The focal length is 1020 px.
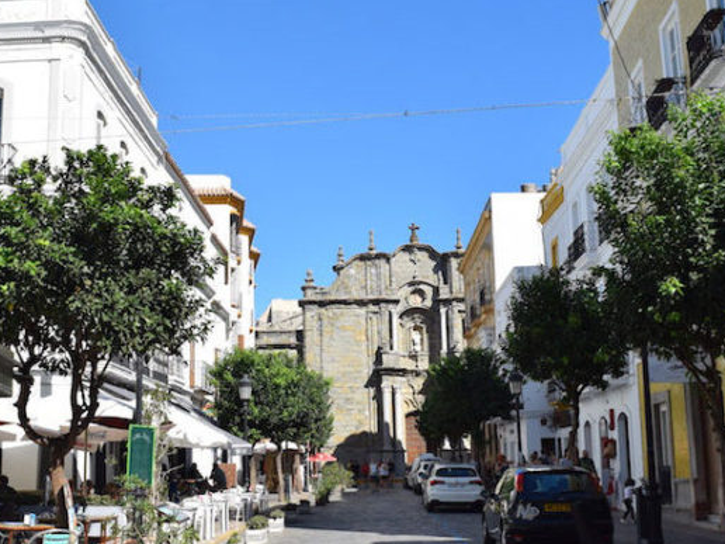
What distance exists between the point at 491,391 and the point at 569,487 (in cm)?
2865

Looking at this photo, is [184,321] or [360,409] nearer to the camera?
[184,321]

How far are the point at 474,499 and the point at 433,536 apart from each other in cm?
980

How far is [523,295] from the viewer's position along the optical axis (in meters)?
23.0

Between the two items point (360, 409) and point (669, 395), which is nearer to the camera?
point (669, 395)

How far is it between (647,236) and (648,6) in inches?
476

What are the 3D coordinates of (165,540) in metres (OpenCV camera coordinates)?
(-2.10, 2.86, 11.08)

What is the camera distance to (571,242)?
32.0m

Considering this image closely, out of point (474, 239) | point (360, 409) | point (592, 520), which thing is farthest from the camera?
point (360, 409)

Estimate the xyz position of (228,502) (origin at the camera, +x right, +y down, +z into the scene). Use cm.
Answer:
(-312, 539, 2421)

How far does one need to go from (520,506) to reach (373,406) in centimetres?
5407

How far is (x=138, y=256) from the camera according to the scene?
14.1 m

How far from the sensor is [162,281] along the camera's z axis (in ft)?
46.0

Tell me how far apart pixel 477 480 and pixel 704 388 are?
20401 millimetres

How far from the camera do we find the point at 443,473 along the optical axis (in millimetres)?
32251

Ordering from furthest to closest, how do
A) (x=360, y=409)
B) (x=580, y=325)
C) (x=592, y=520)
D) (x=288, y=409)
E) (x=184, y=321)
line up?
(x=360, y=409), (x=288, y=409), (x=580, y=325), (x=184, y=321), (x=592, y=520)

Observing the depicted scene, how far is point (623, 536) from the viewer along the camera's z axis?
1915 centimetres

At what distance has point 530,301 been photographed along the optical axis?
2253cm

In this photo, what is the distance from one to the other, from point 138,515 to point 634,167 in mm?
7364

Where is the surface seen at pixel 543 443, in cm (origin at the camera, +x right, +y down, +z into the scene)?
(741, 704, 4172)

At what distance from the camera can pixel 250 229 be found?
178 ft

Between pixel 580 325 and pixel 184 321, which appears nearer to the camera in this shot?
pixel 184 321

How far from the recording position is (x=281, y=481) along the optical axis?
126 feet
